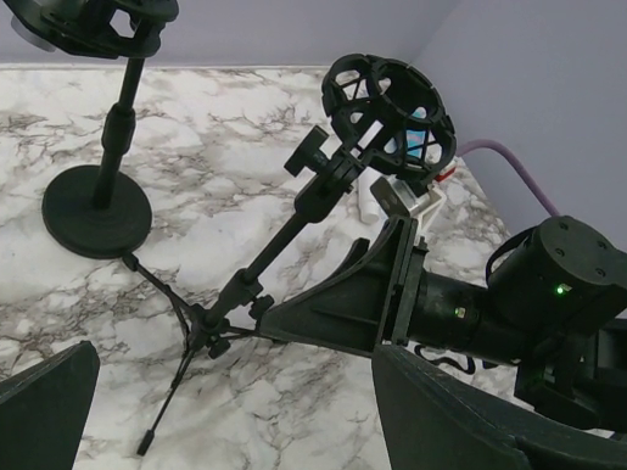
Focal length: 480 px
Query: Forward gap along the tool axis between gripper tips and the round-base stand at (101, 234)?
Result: Approx. 27.5 cm
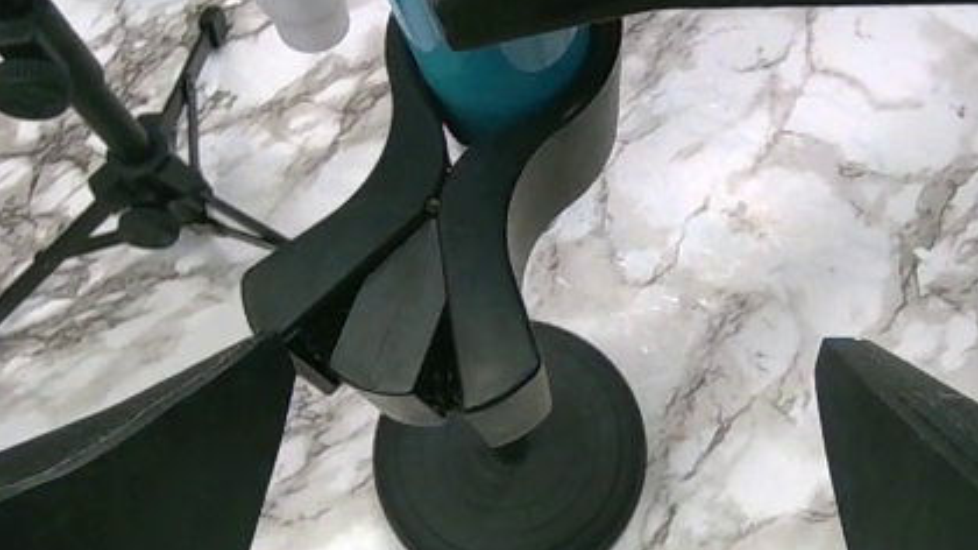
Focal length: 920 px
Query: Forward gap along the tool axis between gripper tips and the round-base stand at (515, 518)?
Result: Approx. 6.4 cm
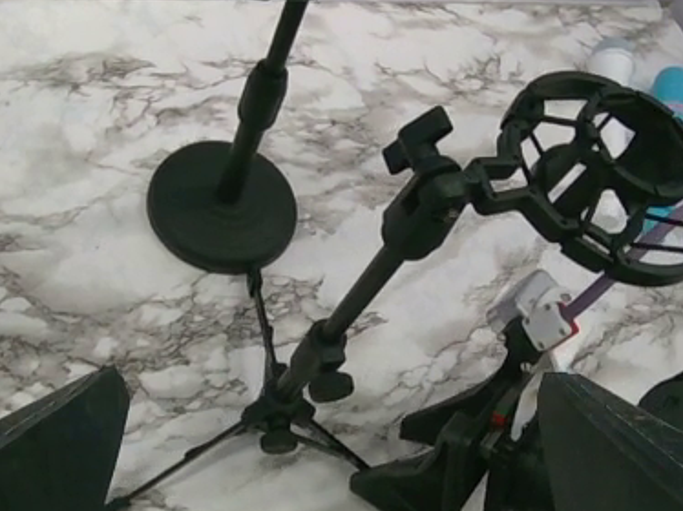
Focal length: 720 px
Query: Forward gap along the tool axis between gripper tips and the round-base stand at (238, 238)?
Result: Approx. 28.4 cm
